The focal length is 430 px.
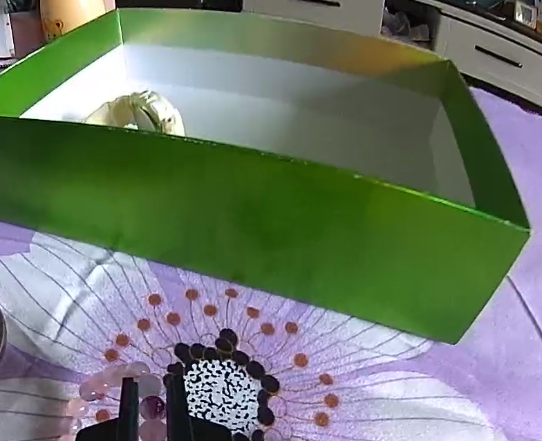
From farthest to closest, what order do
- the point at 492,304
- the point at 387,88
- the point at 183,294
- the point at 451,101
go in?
the point at 387,88 → the point at 451,101 → the point at 492,304 → the point at 183,294

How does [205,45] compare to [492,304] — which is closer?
[492,304]

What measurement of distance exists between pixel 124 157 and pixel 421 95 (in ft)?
0.817

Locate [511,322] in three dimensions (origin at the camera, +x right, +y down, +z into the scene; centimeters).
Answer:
(13.9, 4.9, 20.7)

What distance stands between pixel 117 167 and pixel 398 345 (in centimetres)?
14.7

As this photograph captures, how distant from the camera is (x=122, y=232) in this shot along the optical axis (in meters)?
0.193

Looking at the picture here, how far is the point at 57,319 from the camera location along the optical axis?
16.8 centimetres

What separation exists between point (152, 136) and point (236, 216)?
0.151 ft

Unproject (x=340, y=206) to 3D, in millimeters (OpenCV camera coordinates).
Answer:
(26, -5, 156)

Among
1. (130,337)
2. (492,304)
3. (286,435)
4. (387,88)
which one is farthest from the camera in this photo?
(387,88)

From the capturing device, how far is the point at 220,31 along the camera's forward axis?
1.049ft

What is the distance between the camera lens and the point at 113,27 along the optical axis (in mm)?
318

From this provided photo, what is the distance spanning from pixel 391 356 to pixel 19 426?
161mm

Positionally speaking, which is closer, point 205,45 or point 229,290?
point 229,290

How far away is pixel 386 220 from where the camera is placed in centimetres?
15.5

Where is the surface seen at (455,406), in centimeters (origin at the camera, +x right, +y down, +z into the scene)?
(8.8, 7.6, 16.5)

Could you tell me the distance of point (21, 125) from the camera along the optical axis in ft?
0.528

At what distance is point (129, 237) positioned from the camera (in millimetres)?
194

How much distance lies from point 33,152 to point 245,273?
112 mm

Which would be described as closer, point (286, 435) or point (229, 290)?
point (286, 435)

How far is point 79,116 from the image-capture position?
301mm

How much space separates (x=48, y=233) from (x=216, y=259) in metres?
0.096

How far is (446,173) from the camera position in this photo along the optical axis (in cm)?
27.3
